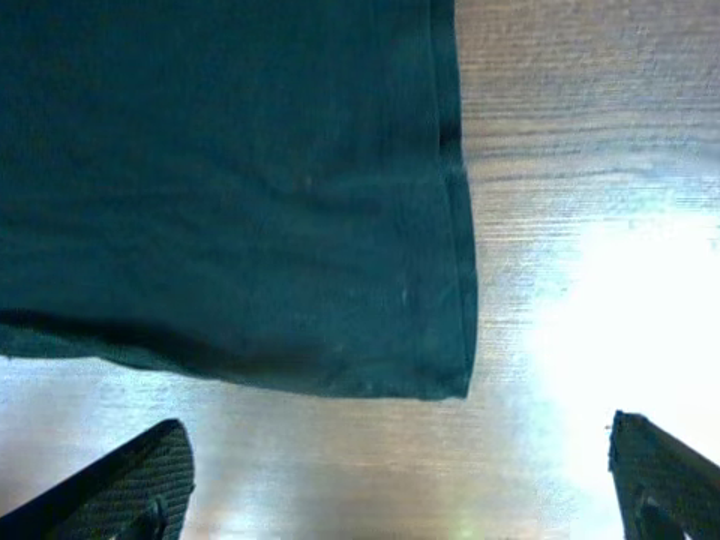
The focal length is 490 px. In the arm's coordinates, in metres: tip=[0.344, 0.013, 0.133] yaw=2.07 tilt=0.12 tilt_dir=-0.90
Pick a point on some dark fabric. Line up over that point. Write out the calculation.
Dark fabric: at (189, 216)
Going straight down, the gripper lands at: (421, 211)
Error right in the image: about -0.113 m
Error up in the image: about -0.008 m
Image right, in the arm's axes = (cos(yaw), sin(yaw)) = (cos(2.07), sin(2.07)) = (-0.479, 0.878)
Image up, in the arm's axes = (-sin(yaw), cos(yaw)) = (-0.878, -0.479)
Move = error right * image right + error up * image up = -0.113 * (-0.479, 0.878) + (-0.008) * (-0.878, -0.479) = (0.061, -0.095) m
New position = tip + move = (0.344, 0.013) + (0.061, -0.095) = (0.405, -0.082) m
Length of the move = sqrt(0.061^2 + (-0.095)^2) = 0.113 m
Lined up before the move (within 0.02 m)? 0.113 >= 0.02, so no
